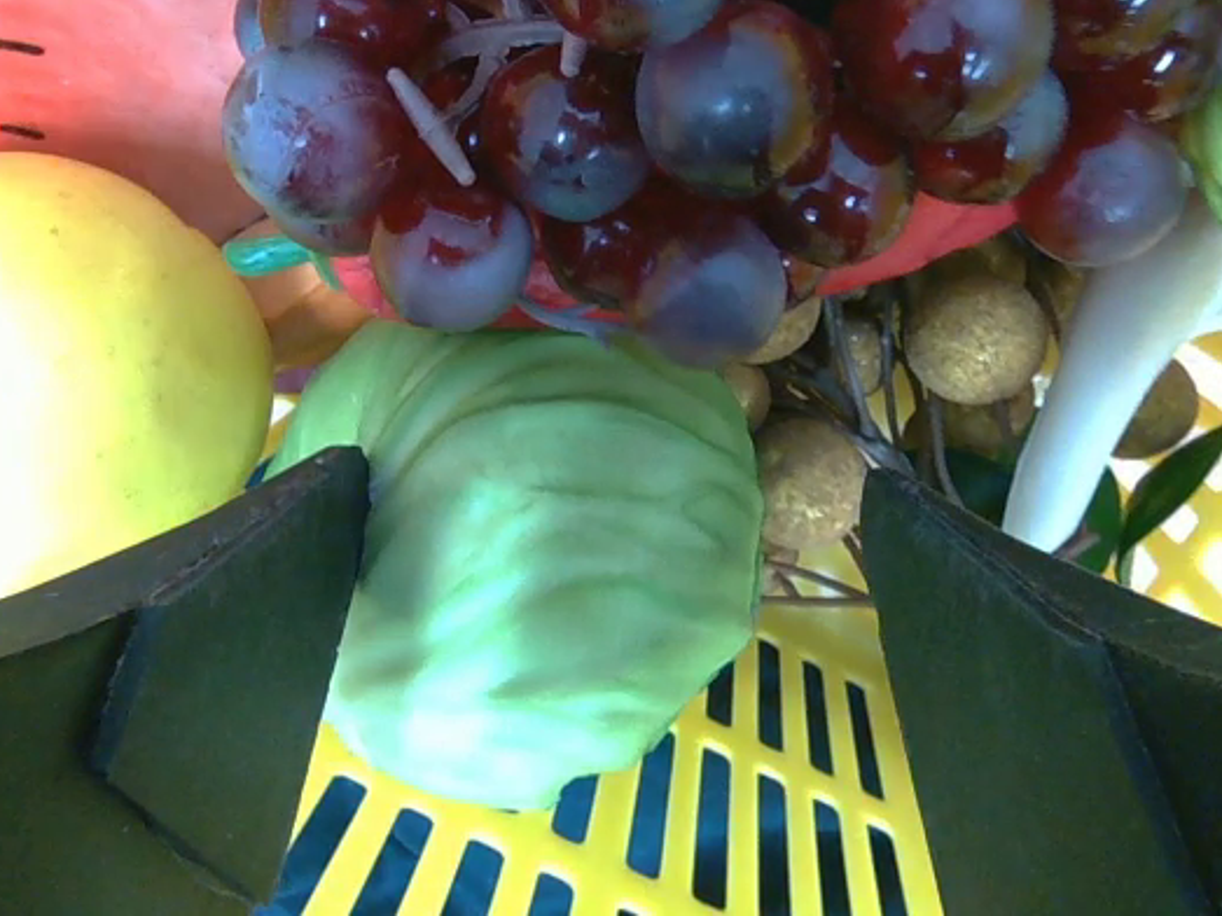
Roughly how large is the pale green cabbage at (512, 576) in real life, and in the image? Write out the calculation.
Real size ≈ 7.3 cm
Edge pixels: (498, 804), (529, 333)
Apparent size = √((529 - 498)² + (804 - 333)²) = 472 px
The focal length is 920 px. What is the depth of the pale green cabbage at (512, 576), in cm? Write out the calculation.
Distance from the camera = focal length × real size / apparent size = 920 × 7.3 / 472 = 14.2 cm
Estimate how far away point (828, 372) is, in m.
0.203
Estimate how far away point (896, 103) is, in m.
0.094
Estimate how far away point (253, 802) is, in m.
0.106
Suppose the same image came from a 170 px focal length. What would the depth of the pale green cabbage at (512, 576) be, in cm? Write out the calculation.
Distance from the camera = focal length × real size / apparent size = 170 × 7.3 / 472 = 2.6 cm
